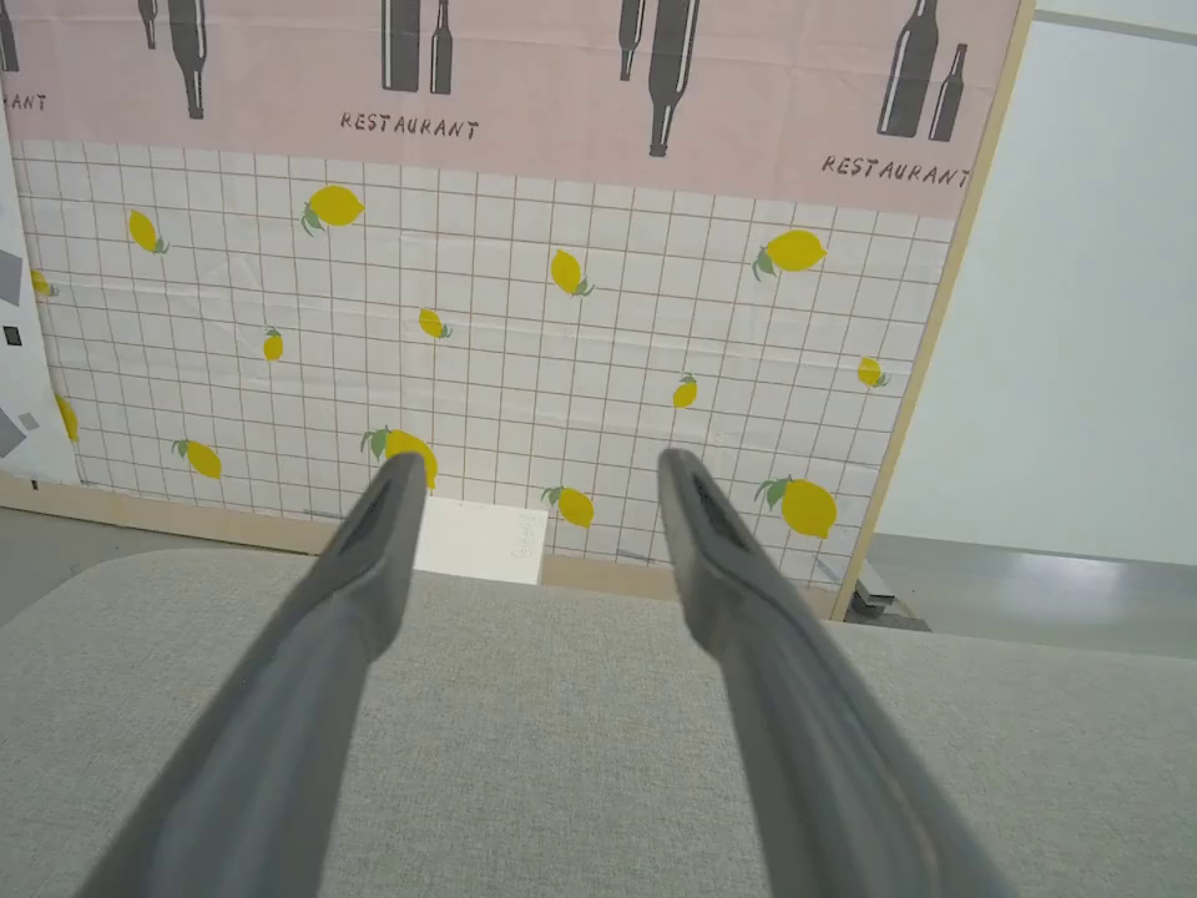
Taking its longest dimension, the lemon-print grid sheet seen at (526, 378) measures about 1.239 meters.
The physical width of the lemon-print grid sheet seen at (526, 378) comes out to 0.462 meters.
Judging by eye, the lemon-print grid sheet seen at (526, 378) is 0.860 meters from the camera.
